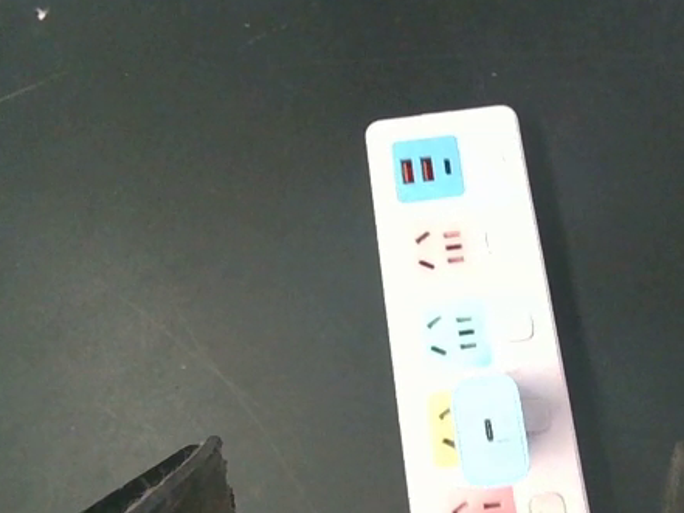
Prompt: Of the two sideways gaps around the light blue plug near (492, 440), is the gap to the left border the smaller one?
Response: no

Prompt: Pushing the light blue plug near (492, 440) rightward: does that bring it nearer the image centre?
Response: no

